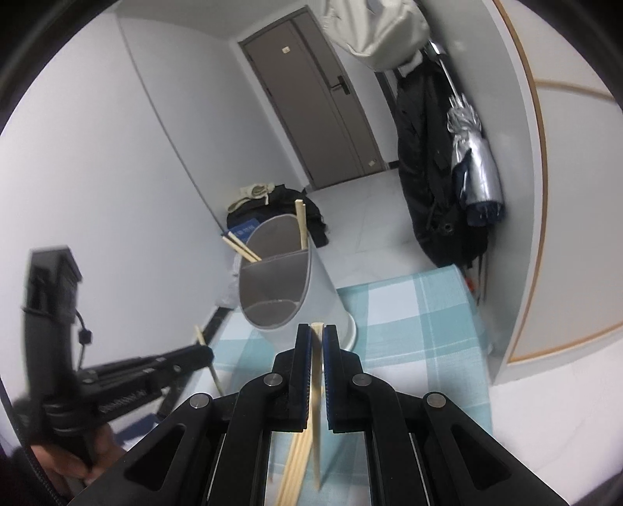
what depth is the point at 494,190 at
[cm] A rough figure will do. approx. 29 centimetres
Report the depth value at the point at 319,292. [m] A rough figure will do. approx. 0.25 metres
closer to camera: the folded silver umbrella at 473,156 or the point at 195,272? the folded silver umbrella at 473,156
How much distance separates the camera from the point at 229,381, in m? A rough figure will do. approx. 0.34 metres
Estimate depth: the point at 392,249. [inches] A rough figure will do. approx. 47 inches
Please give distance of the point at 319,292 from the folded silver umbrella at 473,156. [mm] approx. 320 millimetres
